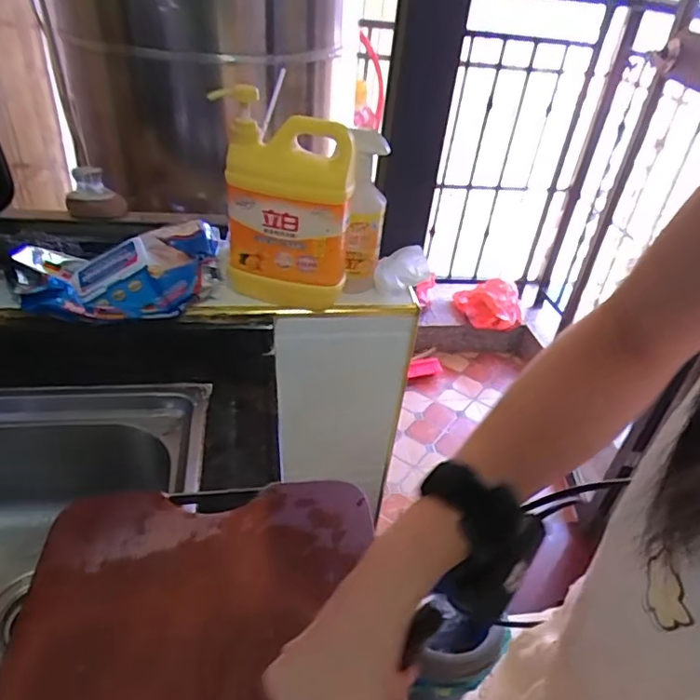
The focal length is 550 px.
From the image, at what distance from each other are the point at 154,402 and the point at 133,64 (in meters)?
0.59

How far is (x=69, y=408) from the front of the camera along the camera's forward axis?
647 mm

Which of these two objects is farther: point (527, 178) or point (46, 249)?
point (527, 178)

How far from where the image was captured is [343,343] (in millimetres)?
757

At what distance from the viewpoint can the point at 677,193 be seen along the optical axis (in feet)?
5.56

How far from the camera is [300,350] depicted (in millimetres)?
753

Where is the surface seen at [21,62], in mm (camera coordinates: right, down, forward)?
(-927, -812, 1566)

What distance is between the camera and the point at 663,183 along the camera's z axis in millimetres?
1690

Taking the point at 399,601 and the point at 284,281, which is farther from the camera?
the point at 284,281

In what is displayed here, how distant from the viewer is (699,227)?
0.27 m

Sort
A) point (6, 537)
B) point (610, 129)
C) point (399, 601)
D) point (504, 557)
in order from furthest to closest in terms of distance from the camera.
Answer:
1. point (610, 129)
2. point (6, 537)
3. point (504, 557)
4. point (399, 601)

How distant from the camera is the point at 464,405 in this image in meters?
2.00

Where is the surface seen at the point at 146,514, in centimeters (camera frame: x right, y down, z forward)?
(-18.3, 14.8, 49.9)

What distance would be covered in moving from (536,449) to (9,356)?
612 mm

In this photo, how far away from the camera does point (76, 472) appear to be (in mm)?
688

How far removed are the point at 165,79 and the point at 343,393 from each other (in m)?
0.63

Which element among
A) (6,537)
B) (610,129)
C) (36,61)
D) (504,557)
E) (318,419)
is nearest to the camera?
(504,557)

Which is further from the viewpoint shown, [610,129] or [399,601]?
[610,129]

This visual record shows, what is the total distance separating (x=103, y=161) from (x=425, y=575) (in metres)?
0.93

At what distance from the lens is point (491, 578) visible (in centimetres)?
32.1

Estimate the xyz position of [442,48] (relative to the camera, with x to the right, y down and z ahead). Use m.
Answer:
(0.129, -0.419, 0.770)

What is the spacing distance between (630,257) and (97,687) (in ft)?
6.16

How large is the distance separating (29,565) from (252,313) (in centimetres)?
40.2
